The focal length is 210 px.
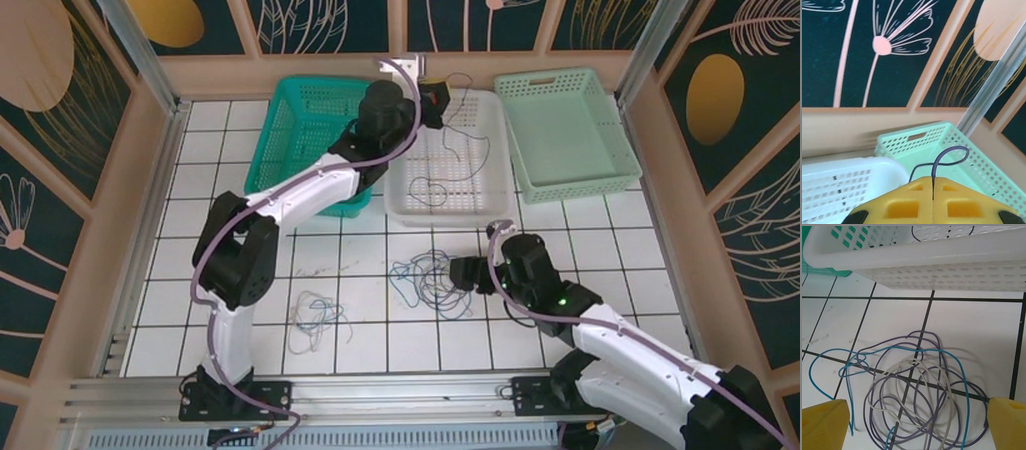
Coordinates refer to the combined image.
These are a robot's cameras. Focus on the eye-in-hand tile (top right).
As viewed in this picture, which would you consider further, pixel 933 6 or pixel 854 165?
pixel 933 6

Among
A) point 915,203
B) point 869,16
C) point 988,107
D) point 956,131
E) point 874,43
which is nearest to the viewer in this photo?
point 915,203

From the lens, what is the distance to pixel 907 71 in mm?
435

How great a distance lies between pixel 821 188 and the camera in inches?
13.00

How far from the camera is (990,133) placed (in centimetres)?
65.0

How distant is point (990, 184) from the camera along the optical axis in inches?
20.52

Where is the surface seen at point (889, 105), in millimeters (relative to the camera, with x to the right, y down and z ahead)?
(-53, -15, 472)

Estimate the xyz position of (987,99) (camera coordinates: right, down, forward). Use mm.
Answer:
(227, -38, 638)

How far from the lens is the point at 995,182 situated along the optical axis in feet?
1.677

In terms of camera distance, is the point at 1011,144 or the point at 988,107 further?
the point at 988,107

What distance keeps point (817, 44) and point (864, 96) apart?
0.435 feet

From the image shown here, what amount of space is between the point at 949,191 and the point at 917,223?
0.83 inches

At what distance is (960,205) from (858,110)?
387 mm

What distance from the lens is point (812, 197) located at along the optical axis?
1.078ft

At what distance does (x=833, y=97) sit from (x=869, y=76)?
0.239 ft

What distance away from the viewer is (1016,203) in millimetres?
477

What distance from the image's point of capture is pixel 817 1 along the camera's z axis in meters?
0.278
